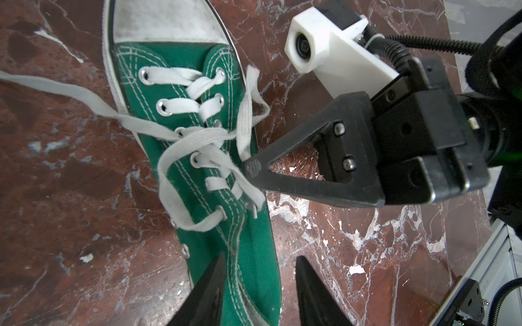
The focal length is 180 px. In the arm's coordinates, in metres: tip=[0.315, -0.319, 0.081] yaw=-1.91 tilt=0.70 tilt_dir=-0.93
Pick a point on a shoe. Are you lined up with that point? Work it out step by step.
Shoe: pixel (254, 231)
Where the gripper would land if lowered straight down: (239, 249)
Offset right in the image: about 0.014 m
Offset up in the image: about 0.007 m
Image right, in the arm's axes = (cos(yaw), sin(yaw)) = (cos(-1.91), sin(-1.91)) = (-0.333, -0.943)
Image up, in the arm's axes = (-sin(yaw), cos(yaw)) = (0.943, -0.333)
Move = offset right * image right + offset up * image up = 0.014 * (-0.333, -0.943) + 0.007 * (0.943, -0.333) = (0.002, -0.016) m
New position = tip + move = (0.315, -0.319) + (0.002, -0.016) = (0.317, -0.335) m
Length of the move = sqrt(0.002^2 + (-0.016)^2) = 0.016 m
Lined up (within 0.02 m)? 0.016 < 0.02, so yes
